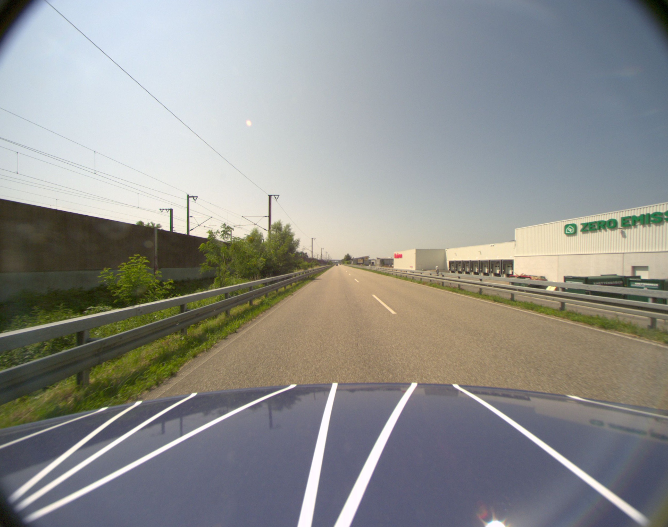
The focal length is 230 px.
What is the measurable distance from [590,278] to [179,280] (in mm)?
32663

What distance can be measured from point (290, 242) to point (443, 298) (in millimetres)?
14837

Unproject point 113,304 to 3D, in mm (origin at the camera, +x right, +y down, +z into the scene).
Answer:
(-8986, 1535, 9498)

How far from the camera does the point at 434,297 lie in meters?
10.8

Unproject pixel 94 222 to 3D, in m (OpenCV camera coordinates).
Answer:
(-9.98, -1.82, 9.73)

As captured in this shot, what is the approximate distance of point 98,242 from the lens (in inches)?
389

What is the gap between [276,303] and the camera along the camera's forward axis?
368 inches

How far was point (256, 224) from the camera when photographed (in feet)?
116

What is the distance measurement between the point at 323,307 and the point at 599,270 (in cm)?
3171

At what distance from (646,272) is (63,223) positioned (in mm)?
39556

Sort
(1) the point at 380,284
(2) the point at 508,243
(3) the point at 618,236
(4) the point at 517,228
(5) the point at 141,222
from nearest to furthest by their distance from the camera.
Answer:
(1) the point at 380,284 → (3) the point at 618,236 → (4) the point at 517,228 → (5) the point at 141,222 → (2) the point at 508,243

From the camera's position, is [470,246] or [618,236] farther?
[470,246]

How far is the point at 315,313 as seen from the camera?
26.4 ft

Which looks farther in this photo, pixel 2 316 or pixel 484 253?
pixel 484 253

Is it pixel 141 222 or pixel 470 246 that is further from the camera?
pixel 470 246

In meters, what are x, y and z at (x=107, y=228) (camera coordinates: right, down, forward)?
(-9.99, -1.66, 10.27)

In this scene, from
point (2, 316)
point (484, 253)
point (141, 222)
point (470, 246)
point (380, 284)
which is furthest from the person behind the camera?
point (470, 246)

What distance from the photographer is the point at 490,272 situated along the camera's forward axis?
62.1 metres

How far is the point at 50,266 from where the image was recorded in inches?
324

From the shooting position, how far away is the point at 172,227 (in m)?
49.8

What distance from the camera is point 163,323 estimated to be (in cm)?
679

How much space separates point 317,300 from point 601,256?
31.1m

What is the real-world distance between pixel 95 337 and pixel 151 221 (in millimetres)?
62562
